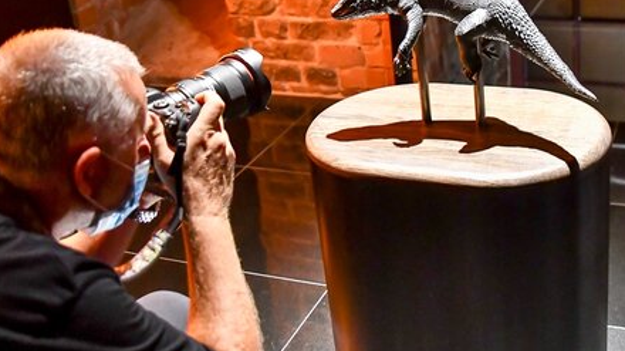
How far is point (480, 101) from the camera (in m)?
1.739
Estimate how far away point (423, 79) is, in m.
1.812
